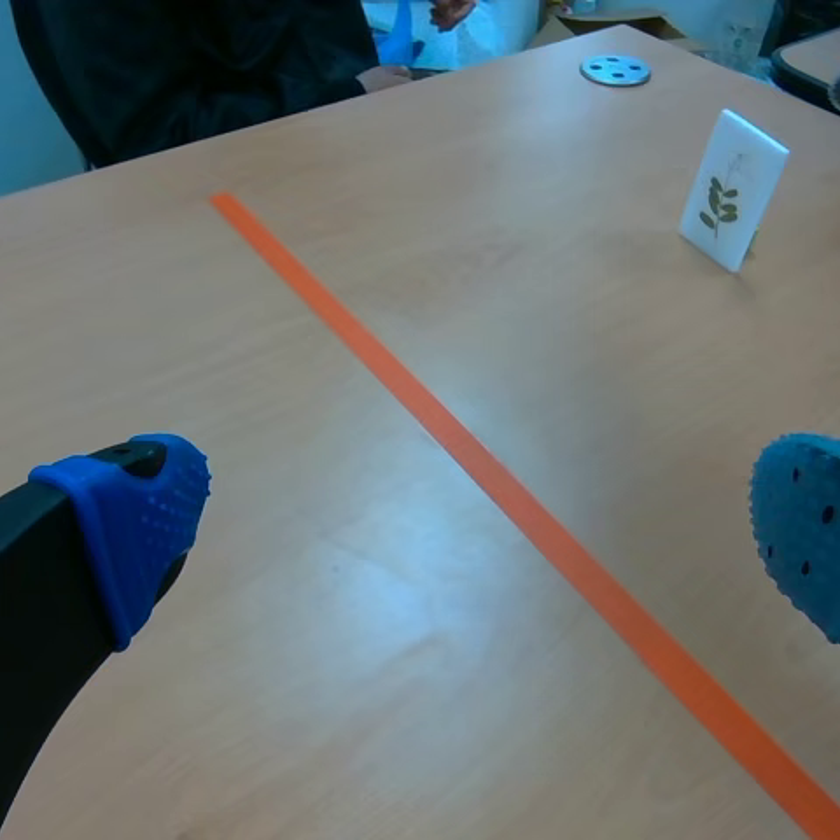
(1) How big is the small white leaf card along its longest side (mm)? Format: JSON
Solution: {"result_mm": 89}
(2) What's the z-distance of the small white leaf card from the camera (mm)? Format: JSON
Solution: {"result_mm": 476}
